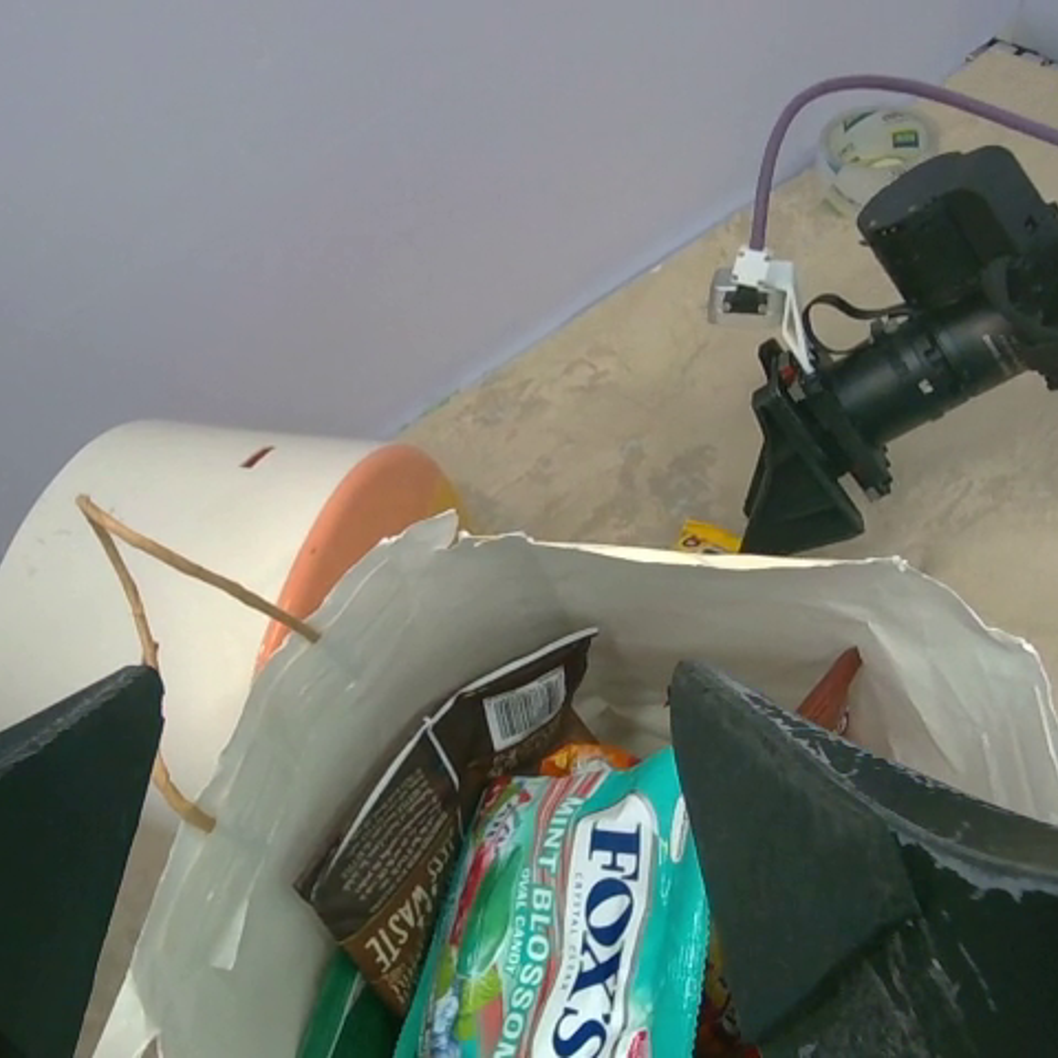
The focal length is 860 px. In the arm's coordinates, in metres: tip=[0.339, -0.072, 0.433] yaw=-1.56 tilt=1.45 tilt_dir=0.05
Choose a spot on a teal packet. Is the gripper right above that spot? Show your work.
Teal packet: pixel (594, 904)
Where the gripper would land: (567, 907)
Error right in the picture ≈ 0.010 m
Error up in the picture ≈ -0.001 m
Picture right, in the arm's axes = (cos(yaw), sin(yaw)) = (cos(-1.56), sin(-1.56)) = (0.011, -1.000)
Picture up, in the arm's axes = (-sin(yaw), cos(yaw)) = (1.000, 0.011)
Move = error right * picture right + error up * picture up = 0.010 * (0.011, -1.000) + (-0.001) * (1.000, 0.011) = (-0.001, -0.010) m
Target = tip + move = (0.339, -0.072) + (-0.001, -0.010) = (0.338, -0.082) m
Length of the move = sqrt((-0.001)^2 + (-0.010)^2) = 0.010 m
Lined up (within 0.02 m)? 0.010 < 0.02, so yes
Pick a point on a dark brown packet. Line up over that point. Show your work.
Dark brown packet: pixel (417, 803)
Where the gripper would land: (567, 907)
Error right in the picture ≈ -0.061 m
Error up in the picture ≈ 0.048 m
Picture right, in the arm's axes = (cos(yaw), sin(yaw)) = (cos(-1.56), sin(-1.56)) = (0.011, -1.000)
Picture up, in the arm's axes = (-sin(yaw), cos(yaw)) = (1.000, 0.011)
Move = error right * picture right + error up * picture up = -0.061 * (0.011, -1.000) + 0.048 * (1.000, 0.011) = (0.047, 0.062) m
Target = tip + move = (0.339, -0.072) + (0.047, 0.062) = (0.386, -0.010) m
Length of the move = sqrt(0.047^2 + 0.062^2) = 0.078 m
Lined up before moving (within 0.02 m)? 0.078 >= 0.02, so no
